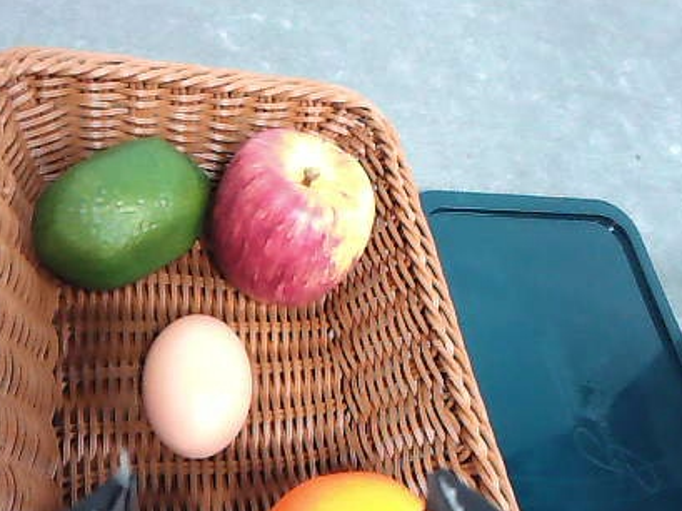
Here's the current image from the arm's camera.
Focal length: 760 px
**Suppose the image were accidentally flipped horizontally. Would the avocado then show up to the right or left of the apple?
[A] left [B] right**
[B]

**If the apple drifted to the left in the image and the avocado didn't move, would the two get closer horizontally?
[A] yes [B] no**
[A]

**If the photo were flipped upside down, which of the egg at (199, 384) or the avocado would end up nearer the bottom edge?
[A] the avocado [B] the egg**
[A]

**If you faced the camera, which of your ears, left or right, would be farther from the basket at (7, 331)?
[A] right [B] left**
[B]

